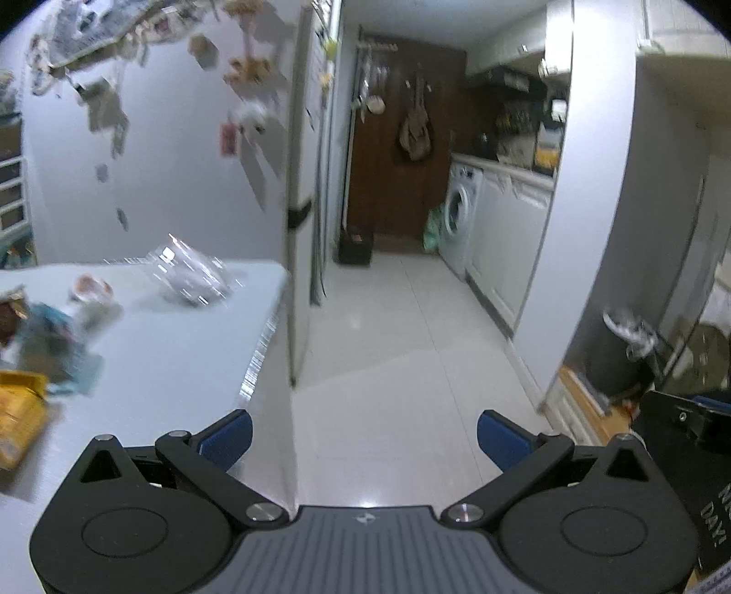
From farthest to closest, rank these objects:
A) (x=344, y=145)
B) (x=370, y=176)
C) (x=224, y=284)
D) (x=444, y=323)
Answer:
(x=370, y=176) > (x=344, y=145) > (x=444, y=323) > (x=224, y=284)

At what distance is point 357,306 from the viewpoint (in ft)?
6.67

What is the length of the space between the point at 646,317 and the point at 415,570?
4.906ft

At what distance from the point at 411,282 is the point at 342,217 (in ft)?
3.11

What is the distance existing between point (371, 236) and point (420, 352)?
1.19 meters

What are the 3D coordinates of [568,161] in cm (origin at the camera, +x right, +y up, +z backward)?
(86.3, 73.5, -113.2)

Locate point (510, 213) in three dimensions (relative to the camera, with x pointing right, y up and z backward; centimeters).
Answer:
(82.3, 68.7, -173.6)

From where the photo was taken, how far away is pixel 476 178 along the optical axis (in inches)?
84.54

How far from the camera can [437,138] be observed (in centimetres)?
267.6

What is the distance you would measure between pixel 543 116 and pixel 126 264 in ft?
8.85

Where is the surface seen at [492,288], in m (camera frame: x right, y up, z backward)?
(0.783, 0.284, -1.997)

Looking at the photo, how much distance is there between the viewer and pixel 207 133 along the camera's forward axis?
805 millimetres

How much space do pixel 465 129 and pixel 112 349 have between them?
10.606 feet

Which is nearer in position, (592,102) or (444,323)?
(592,102)

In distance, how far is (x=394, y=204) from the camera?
9.774ft

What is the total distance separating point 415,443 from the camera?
119.7 cm

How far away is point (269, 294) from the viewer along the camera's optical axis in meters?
0.41

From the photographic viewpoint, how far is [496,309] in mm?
1933

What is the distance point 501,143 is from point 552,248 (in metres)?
1.92

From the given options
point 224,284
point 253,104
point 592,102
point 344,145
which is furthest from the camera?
point 344,145

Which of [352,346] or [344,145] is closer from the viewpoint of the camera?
[352,346]

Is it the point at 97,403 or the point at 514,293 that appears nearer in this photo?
the point at 97,403

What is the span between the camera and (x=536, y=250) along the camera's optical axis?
1489 mm
